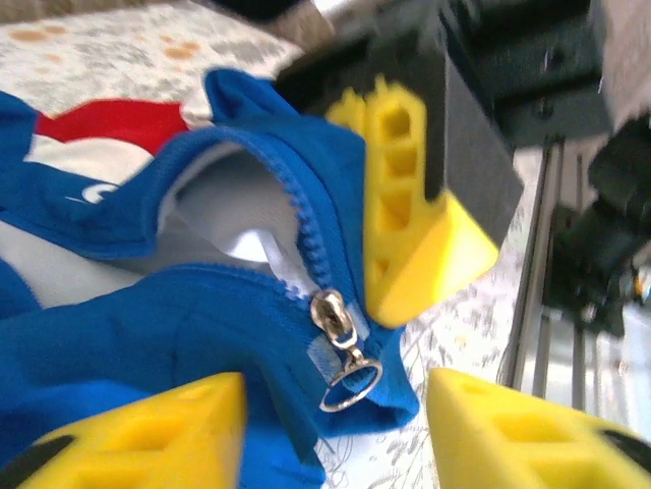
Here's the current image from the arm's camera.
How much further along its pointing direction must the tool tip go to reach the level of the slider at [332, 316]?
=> 8 millimetres.
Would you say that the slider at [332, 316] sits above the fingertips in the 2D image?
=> Yes.
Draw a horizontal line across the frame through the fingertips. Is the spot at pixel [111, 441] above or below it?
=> Below.
